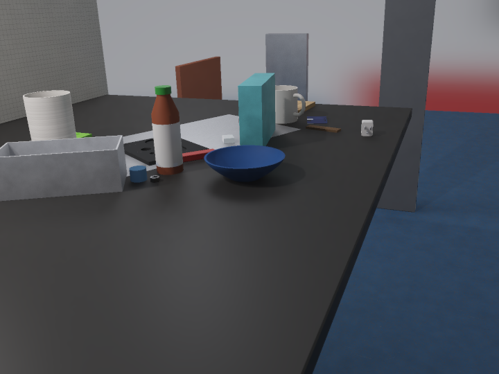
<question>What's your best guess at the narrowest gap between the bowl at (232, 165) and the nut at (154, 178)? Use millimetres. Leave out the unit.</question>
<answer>90</answer>
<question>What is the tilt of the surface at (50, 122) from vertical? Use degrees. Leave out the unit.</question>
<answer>1</answer>
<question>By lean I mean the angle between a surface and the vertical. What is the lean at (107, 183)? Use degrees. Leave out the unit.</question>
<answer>0</answer>
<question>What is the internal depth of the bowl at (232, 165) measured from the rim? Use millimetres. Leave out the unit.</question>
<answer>36</answer>
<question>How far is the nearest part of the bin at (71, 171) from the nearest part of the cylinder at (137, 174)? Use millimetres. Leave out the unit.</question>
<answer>9</answer>
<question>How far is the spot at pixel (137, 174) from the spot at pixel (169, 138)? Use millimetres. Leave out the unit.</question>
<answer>89</answer>
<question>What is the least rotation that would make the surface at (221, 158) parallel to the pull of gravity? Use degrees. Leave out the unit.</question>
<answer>47</answer>
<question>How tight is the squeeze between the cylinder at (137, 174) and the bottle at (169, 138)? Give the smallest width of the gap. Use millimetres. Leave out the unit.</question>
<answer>30</answer>
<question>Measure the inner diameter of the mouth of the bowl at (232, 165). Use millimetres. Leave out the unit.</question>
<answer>142</answer>
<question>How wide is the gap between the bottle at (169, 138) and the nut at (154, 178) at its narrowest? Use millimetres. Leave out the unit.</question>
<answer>28</answer>
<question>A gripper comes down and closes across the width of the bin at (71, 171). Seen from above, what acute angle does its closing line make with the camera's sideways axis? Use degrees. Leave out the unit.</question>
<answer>82</answer>
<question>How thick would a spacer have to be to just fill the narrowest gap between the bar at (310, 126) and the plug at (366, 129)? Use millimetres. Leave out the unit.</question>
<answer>54</answer>
